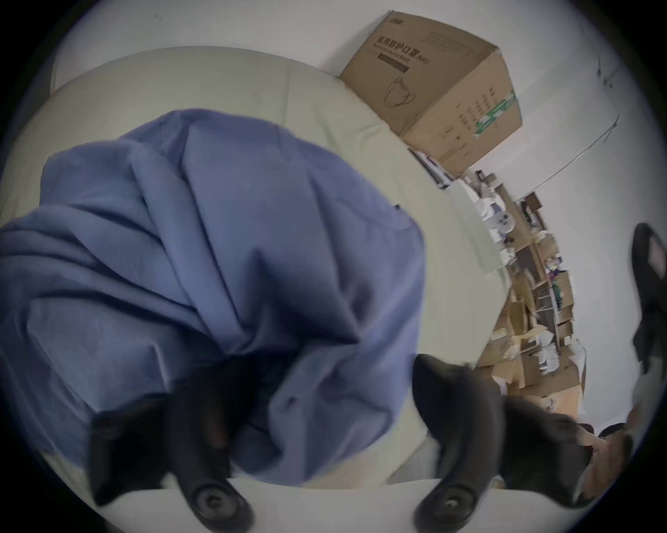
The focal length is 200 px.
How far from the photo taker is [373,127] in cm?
40.7

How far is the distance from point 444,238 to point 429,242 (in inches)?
2.95

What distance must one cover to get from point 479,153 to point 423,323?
0.94 m

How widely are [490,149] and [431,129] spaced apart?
45.1 centimetres

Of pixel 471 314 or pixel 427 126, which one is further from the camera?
pixel 427 126

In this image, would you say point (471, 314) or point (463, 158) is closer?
point (471, 314)

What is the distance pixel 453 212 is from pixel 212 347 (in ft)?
1.90

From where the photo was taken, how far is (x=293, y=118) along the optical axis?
9.31 inches

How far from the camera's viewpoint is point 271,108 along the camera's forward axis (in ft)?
0.74

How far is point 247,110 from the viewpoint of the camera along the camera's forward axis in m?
0.20

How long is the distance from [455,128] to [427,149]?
0.14 metres

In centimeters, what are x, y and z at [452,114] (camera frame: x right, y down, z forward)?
(38.3, -49.5, 43.4)

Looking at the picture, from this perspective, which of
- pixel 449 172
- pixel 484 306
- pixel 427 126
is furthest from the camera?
pixel 449 172

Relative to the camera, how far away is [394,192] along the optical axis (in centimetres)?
29.7

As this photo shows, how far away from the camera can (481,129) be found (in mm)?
501

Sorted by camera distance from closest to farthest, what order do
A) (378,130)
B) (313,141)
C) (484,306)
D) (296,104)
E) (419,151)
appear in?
1. (313,141)
2. (296,104)
3. (484,306)
4. (378,130)
5. (419,151)

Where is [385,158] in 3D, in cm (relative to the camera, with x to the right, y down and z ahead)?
(10.2, -21.5, 34.3)

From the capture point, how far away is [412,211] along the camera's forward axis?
30.3cm

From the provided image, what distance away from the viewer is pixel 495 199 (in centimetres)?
69.2

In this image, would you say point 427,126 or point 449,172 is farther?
point 449,172

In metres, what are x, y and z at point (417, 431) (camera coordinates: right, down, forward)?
(0.086, 0.169, 0.145)

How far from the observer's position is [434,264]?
0.27 m

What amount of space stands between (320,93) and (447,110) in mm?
395
